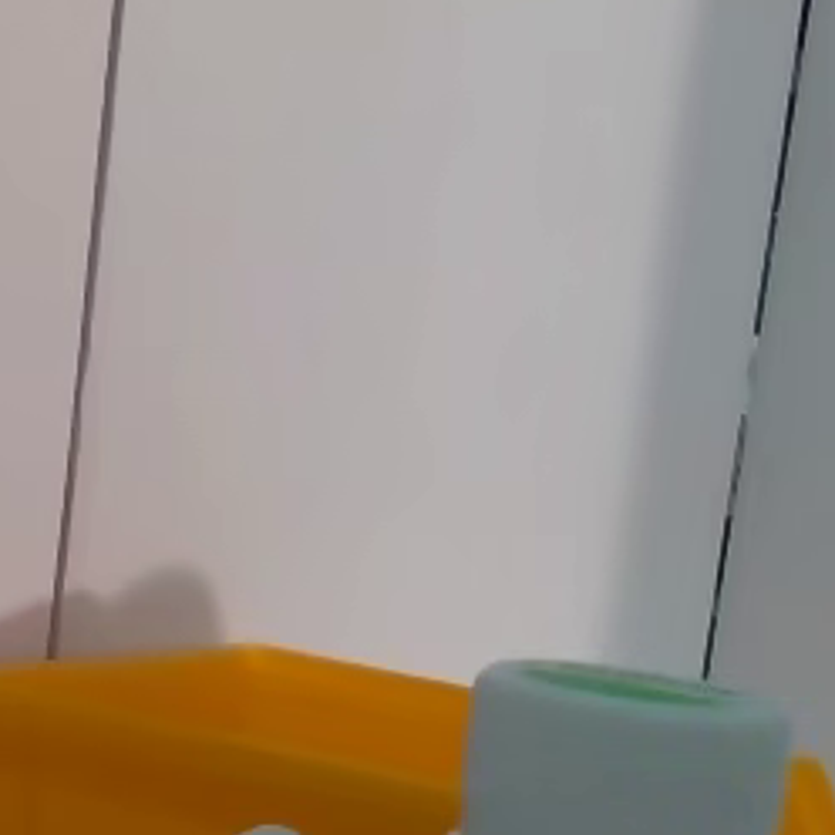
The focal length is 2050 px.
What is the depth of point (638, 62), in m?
0.77
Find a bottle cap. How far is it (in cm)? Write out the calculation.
Pixel: (614, 779)
Edge pixels: (467, 759), (780, 805)
Apparent size = √((780 - 467)² + (805 - 759)²) = 316 px
Real size ≈ 2.9 cm
Distance from the camera = focal length · real size / apparent size = 2050 · 2.9 / 316 = 18.8 cm
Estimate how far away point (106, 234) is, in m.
0.54
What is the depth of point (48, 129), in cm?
51.1
